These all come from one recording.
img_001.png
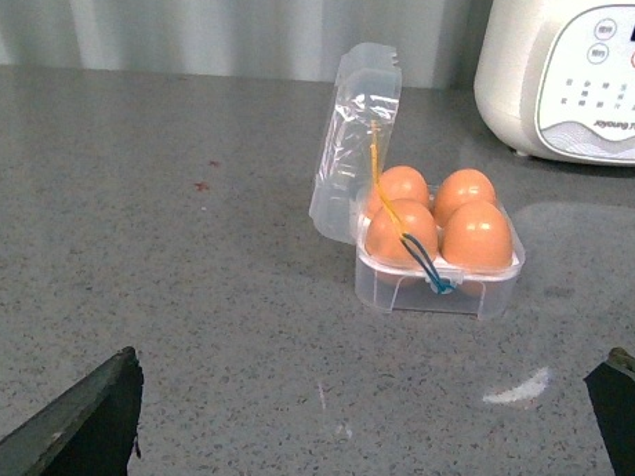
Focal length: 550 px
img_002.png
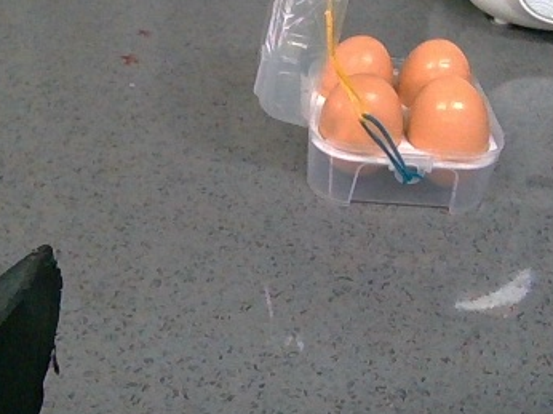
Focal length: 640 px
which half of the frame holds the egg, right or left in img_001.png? right
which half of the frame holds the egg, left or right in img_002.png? right
